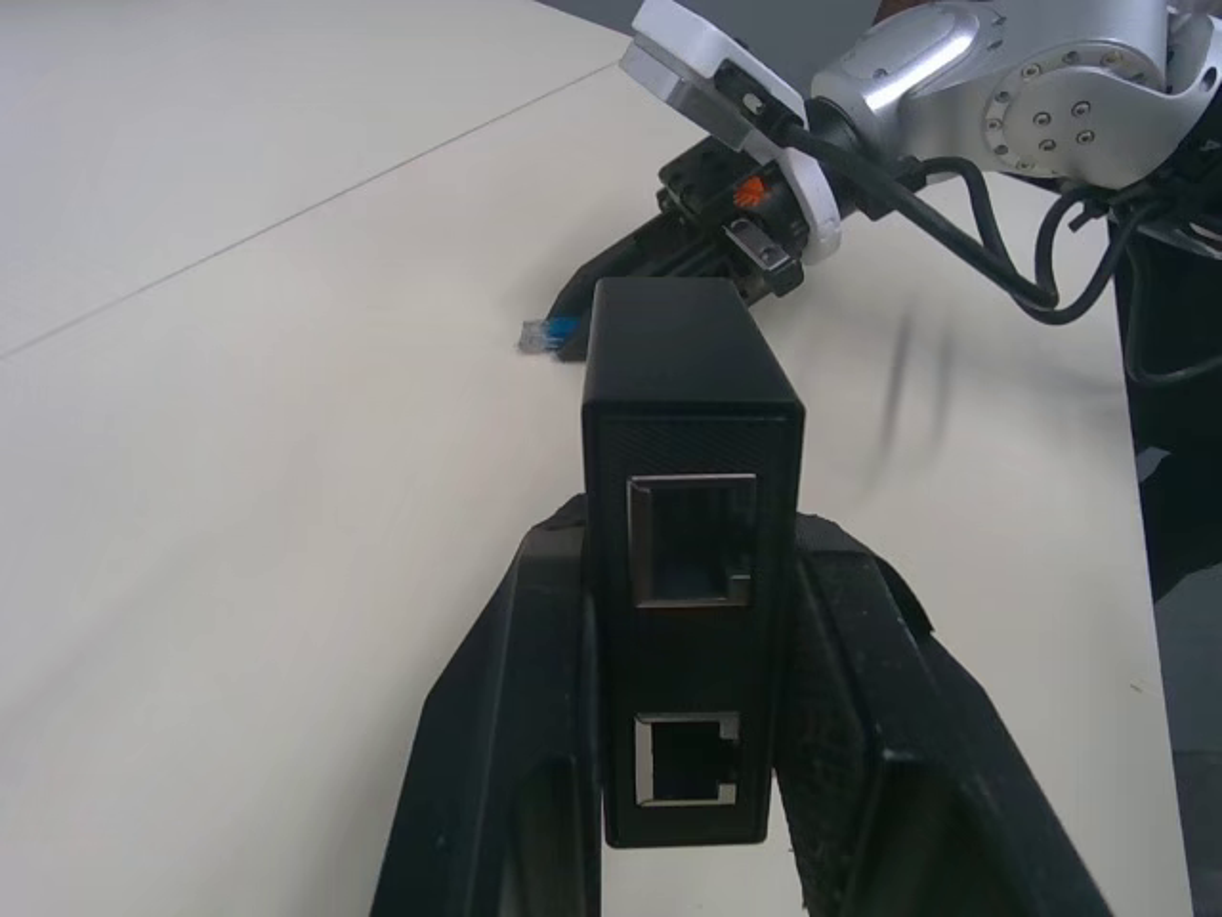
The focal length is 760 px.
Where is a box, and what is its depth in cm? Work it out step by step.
Pixel: (692, 419)
Edge pixels: (583, 563), (793, 563)
Size in the image = 793 - 583 = 210 px
True size: about 2.0 cm
Distance = focal length * true size / size in the image = 760 * 2.0 / 210 = 7.2 cm
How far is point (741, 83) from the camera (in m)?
0.239
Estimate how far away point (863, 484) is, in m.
0.278
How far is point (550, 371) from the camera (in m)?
0.281
